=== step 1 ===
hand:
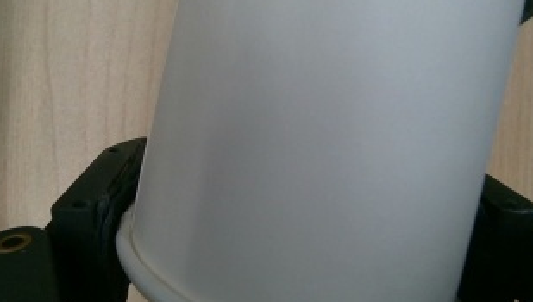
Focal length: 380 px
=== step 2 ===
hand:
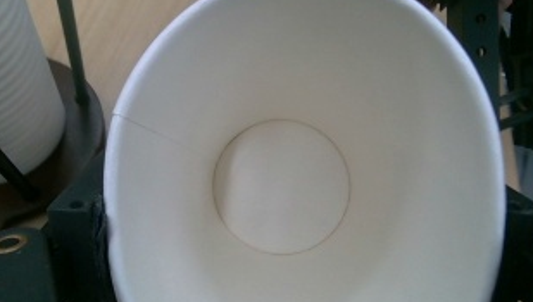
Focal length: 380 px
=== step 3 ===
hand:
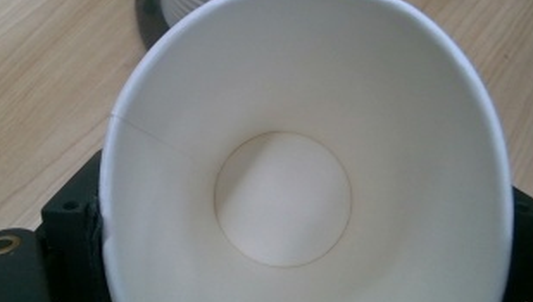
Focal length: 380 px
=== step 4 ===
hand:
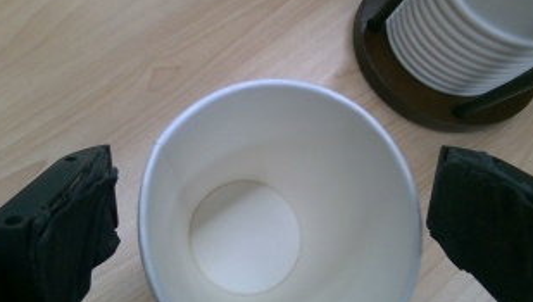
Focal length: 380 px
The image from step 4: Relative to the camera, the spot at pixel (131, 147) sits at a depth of 0.184 m.
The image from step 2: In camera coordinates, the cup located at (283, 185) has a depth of 0.139 m.
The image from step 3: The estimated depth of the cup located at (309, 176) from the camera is 0.131 m.
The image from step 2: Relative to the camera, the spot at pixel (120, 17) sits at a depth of 0.270 m.
